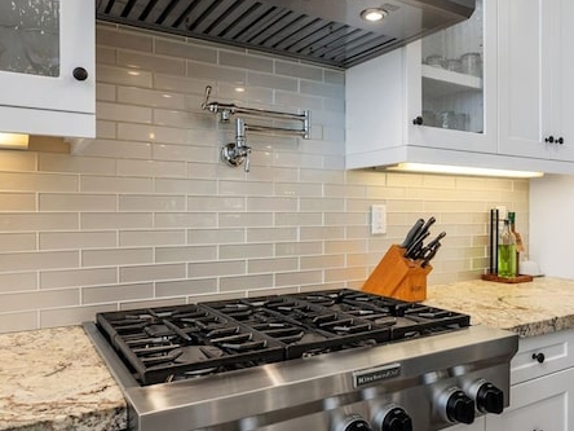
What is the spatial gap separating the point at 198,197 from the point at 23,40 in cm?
65

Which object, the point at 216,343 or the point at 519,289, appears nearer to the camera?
the point at 216,343

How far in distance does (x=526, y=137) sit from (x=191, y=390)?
61.9 inches

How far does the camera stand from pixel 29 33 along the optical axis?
40.4 inches

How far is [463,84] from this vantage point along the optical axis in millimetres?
1695

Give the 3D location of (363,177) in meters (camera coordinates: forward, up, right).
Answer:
(1.85, 0.14, 0.29)

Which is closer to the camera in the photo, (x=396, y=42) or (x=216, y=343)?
(x=216, y=343)

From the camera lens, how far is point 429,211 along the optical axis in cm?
202

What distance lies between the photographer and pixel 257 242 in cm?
164

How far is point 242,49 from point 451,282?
1278 mm

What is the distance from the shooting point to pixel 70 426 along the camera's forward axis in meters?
0.78

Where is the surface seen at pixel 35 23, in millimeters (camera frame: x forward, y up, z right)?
(1029, 399, -523)

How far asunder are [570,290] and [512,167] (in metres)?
0.56

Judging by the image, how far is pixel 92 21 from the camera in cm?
106

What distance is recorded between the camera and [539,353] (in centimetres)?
141

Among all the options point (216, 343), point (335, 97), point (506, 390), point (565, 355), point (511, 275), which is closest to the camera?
point (216, 343)

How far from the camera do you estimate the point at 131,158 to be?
4.68ft

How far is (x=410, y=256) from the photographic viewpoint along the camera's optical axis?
5.48 ft

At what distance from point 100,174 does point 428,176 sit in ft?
4.21

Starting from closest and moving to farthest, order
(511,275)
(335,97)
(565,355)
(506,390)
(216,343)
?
(216,343) → (506,390) → (565,355) → (335,97) → (511,275)

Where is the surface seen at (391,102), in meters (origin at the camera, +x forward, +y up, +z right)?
(1.59, 0.37, 0.34)

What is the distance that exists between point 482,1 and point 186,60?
1060 mm

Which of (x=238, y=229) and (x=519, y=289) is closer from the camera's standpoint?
(x=238, y=229)
